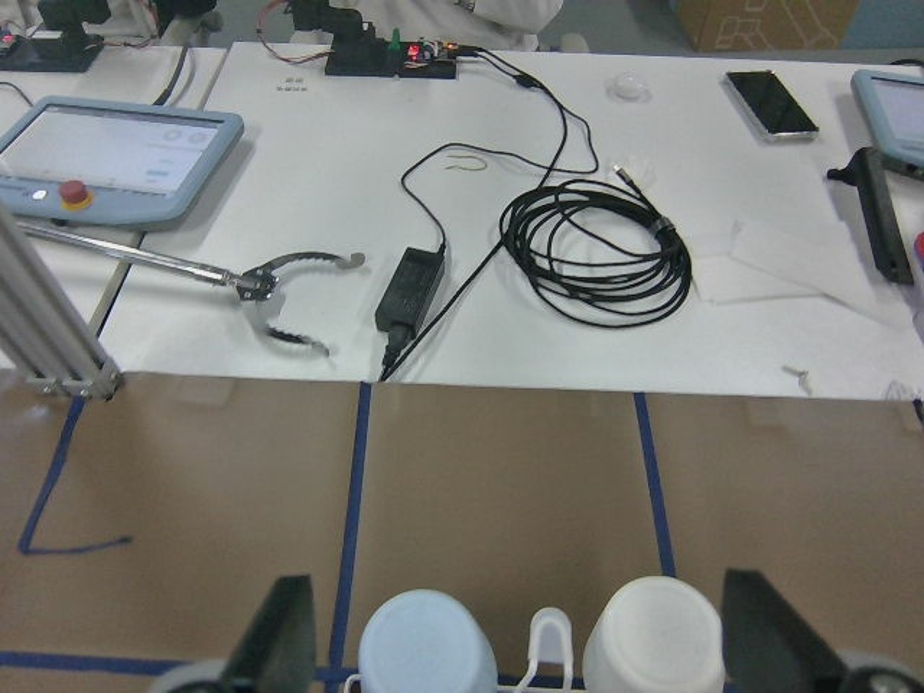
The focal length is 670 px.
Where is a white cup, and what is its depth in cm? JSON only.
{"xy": [422, 643], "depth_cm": 31.0}
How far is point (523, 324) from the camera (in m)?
0.723
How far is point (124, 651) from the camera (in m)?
0.453
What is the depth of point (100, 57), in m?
1.026
